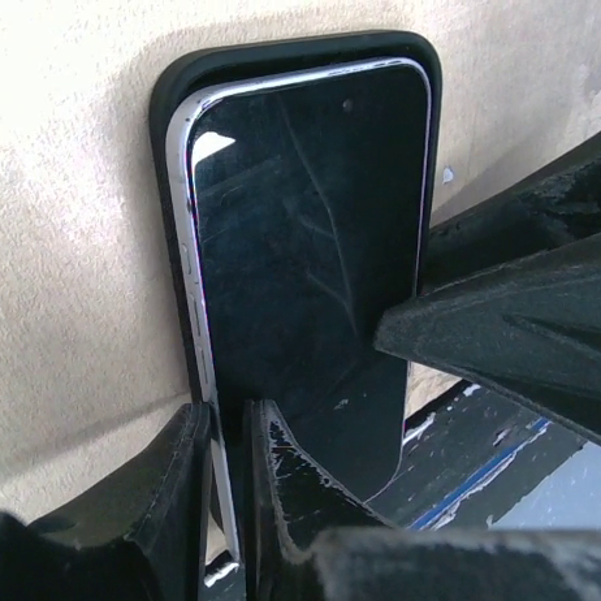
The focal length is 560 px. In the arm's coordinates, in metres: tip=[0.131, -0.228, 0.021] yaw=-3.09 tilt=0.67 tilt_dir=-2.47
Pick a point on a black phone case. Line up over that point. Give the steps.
Black phone case: pixel (216, 65)
Spot straight below the gripper: (231, 412)
Error right in the image: about 0.000 m
Error up in the image: about 0.084 m
Image right, in the arm's axes = (cos(yaw), sin(yaw)) = (cos(-3.09), sin(-3.09)) = (-0.999, -0.052)
Image up, in the arm's axes = (-sin(yaw), cos(yaw)) = (0.052, -0.999)
Move = error right * image right + error up * image up = 0.000 * (-0.999, -0.052) + 0.084 * (0.052, -0.999) = (0.004, -0.084) m
Target = tip + move = (0.131, -0.228) + (0.004, -0.084) = (0.135, -0.312) m
Distance to move = sqrt(0.004^2 + (-0.084)^2) = 0.084 m
Lined up before moving (within 0.02 m)? 0.084 >= 0.02, so no
